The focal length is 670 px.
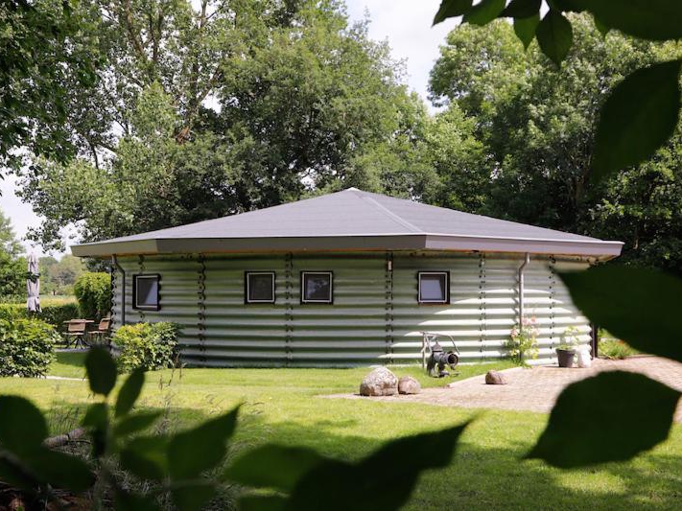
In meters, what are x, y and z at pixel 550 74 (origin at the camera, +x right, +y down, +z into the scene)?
(7.89, -6.84, 25.33)

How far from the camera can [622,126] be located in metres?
0.41

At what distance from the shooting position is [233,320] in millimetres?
13900

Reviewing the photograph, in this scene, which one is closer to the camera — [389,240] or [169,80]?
[389,240]

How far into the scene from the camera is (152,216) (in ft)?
86.8

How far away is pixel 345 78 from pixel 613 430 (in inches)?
1110

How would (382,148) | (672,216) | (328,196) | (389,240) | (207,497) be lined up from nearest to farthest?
(207,497), (389,240), (328,196), (672,216), (382,148)

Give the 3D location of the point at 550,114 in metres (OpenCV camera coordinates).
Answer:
(7.87, -5.31, 25.27)

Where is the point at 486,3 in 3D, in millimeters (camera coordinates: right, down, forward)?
(167, -289, 767)

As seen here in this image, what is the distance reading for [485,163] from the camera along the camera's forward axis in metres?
28.8

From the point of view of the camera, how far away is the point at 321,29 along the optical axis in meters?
28.6

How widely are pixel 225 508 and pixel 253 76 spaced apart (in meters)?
25.7

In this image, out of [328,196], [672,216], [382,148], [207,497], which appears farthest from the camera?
[382,148]

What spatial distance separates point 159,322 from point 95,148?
1836 cm

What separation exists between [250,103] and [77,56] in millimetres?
22872

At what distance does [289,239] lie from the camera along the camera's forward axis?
12613 mm

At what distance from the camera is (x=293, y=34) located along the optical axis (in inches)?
1192

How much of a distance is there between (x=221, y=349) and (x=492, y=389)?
5959 mm

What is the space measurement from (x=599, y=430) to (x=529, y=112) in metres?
27.5

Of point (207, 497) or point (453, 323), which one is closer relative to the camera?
point (207, 497)

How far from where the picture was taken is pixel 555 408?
349mm

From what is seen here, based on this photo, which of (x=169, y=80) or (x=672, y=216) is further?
(x=169, y=80)

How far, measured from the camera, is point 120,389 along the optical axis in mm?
366
